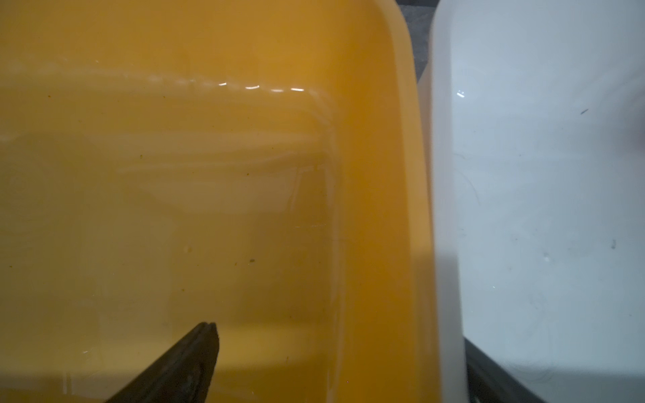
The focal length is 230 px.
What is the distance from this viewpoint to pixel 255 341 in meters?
0.126

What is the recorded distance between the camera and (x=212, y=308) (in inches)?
5.05

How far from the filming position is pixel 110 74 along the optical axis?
5.75 inches

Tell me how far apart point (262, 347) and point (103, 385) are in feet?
0.274

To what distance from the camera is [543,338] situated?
13.5 centimetres

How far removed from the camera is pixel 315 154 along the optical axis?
14.9 cm

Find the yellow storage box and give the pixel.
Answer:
(384, 175)

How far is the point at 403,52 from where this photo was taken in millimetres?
90

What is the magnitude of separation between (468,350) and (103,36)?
0.224 meters

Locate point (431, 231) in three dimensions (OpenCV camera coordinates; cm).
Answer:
(3.7, 0.9, 7.5)

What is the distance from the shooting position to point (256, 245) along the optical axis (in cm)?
13.6

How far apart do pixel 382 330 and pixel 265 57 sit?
0.149m

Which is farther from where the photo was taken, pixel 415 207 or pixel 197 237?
pixel 197 237

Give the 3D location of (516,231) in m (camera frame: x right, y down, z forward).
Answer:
(0.128, 0.017, 0.147)

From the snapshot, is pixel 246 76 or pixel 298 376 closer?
pixel 298 376

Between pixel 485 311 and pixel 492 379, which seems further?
pixel 485 311

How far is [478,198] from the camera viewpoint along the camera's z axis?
150mm

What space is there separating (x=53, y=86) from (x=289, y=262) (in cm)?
18.7
